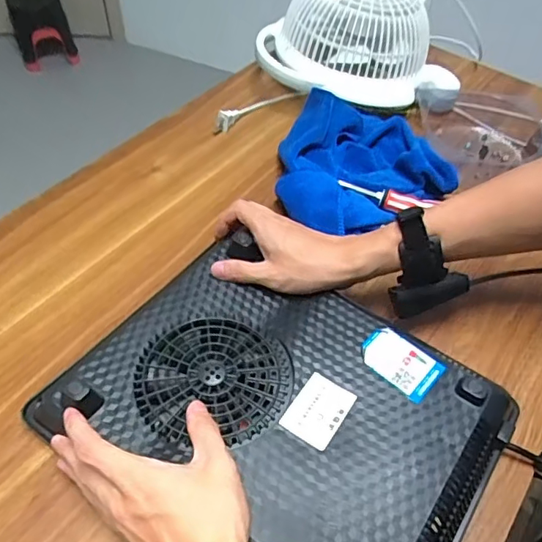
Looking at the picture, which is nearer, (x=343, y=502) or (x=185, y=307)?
(x=343, y=502)

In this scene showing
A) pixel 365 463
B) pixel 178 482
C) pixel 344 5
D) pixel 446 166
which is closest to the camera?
pixel 178 482

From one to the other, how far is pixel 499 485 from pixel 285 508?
0.640 feet

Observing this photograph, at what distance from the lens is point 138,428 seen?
402 millimetres

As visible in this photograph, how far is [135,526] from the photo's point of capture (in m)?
0.33

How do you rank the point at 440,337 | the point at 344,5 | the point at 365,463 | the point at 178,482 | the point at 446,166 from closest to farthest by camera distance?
the point at 178,482
the point at 365,463
the point at 440,337
the point at 446,166
the point at 344,5

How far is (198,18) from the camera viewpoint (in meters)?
1.24

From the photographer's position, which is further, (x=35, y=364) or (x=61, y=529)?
(x=35, y=364)

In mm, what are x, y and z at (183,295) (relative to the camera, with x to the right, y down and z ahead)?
(-81, 24, 490)

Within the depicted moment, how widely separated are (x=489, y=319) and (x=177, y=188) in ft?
1.30

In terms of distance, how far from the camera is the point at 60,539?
0.39 metres

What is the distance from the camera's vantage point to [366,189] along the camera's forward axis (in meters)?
0.62

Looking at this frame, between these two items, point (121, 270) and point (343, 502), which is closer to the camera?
point (343, 502)

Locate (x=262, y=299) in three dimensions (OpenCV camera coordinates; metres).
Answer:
(-0.007, 0.027, 0.491)

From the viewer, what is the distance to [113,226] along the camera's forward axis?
0.62 m

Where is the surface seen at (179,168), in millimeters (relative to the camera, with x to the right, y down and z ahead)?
(-117, -131, 685)

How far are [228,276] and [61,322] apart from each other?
17.3 cm

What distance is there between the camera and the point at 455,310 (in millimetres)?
544

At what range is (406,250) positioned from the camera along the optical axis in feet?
1.46

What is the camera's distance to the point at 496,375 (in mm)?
497

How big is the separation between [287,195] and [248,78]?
0.34 meters

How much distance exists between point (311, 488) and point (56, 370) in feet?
0.87

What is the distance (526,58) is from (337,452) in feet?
2.61
